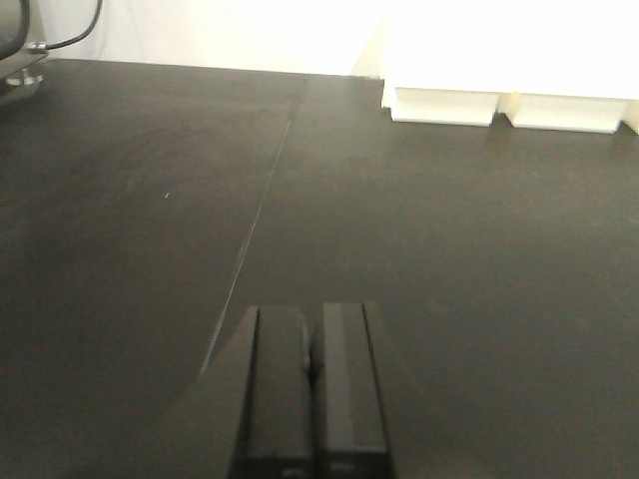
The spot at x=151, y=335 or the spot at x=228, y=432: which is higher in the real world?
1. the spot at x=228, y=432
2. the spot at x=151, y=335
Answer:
1
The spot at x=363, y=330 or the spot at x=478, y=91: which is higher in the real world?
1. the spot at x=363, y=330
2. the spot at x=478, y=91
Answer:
1
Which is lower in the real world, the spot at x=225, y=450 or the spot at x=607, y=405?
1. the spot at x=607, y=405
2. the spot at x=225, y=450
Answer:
1
